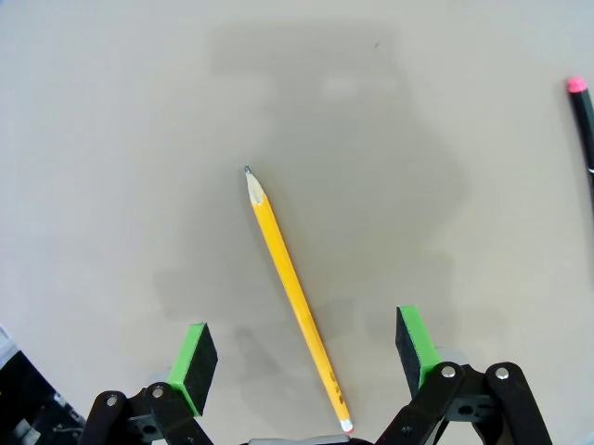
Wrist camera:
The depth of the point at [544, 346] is 173 millimeters.
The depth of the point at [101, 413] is 80 millimeters.
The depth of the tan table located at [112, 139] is 147 millimeters.
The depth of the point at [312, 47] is 127 millimeters.
